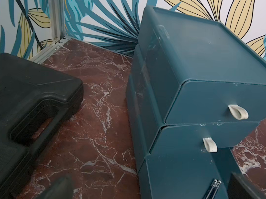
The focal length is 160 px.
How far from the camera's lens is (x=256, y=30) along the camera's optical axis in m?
0.471

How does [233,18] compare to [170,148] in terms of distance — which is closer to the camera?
[170,148]

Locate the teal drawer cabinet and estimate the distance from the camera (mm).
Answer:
[208,64], 197 mm

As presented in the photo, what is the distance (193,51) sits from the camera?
0.696 feet

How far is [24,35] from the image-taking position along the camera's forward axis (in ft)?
1.632

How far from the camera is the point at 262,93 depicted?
20.3 cm

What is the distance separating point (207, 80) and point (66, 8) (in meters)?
0.572

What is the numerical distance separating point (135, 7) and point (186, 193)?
49.5 cm

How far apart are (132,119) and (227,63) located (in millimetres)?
211

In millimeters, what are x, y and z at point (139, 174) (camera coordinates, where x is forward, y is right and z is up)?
(301, 14, -124)

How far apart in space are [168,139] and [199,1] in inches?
16.70

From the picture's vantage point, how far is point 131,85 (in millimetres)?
369

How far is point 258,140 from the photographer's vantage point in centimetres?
44.5

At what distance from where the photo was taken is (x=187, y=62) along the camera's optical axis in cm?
18.8

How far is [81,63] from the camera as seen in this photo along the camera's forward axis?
0.509 m

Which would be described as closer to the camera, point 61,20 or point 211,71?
point 211,71

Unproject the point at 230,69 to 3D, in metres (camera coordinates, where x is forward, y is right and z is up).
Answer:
(0.200, 0.127, 0.037)
